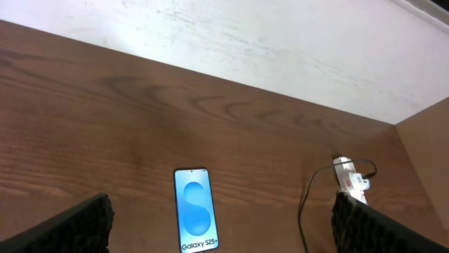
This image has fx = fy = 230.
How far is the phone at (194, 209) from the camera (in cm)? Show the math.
Real size: about 7.2 cm
Edges: (177, 211), (213, 208)
Size in the image = sqrt((213 - 177)^2 + (211 - 208)^2) = 36 px
Depth = focal length * real size / size in the image = 230 * 7.2 / 36 = 46.0 cm
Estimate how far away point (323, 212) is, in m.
0.58
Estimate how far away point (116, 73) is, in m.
0.52
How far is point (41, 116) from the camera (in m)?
0.42
